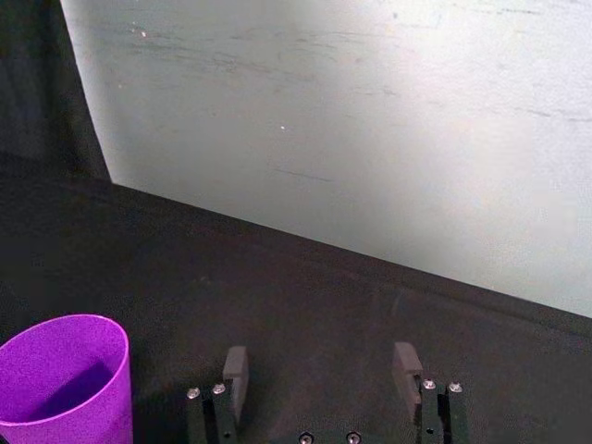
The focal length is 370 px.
Estimate the camera's range to the point at (219, 278). Give it in mm.
367 millimeters
Which is further into the scene, the point at (538, 170) or the cup at (63, 379)?
The point at (538, 170)
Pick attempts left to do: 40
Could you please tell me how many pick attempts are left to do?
40 pick attempts.
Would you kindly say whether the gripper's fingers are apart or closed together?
They are apart.
From this vantage point, how far off is the point at (576, 61)? Give it in mm.
499 millimeters
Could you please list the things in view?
A purple cup, gripper fingers, a pale scuffed panel and a dark surface.
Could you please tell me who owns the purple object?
I'm sorry, but the photo can't show who owns it.
